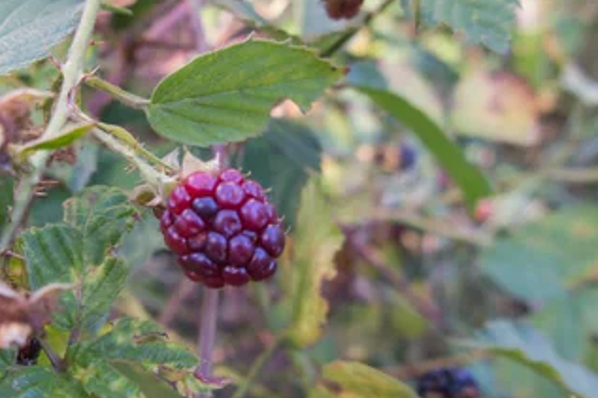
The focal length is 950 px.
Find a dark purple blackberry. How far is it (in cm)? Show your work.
Location: (223, 229)
Edges: (174, 189), (276, 270)
Size in pixels = √((276 - 174)² + (270 - 189)²) = 130 px
True size ≈ 1.7 cm
Distance from the camera = focal length × true size / size in pixels = 950 × 1.7 / 130 = 12.4 cm
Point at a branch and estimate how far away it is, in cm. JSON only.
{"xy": [65, 91], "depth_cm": 12.5}
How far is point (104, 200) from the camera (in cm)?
13.7
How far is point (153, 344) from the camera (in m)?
0.129
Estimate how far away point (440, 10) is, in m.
0.175
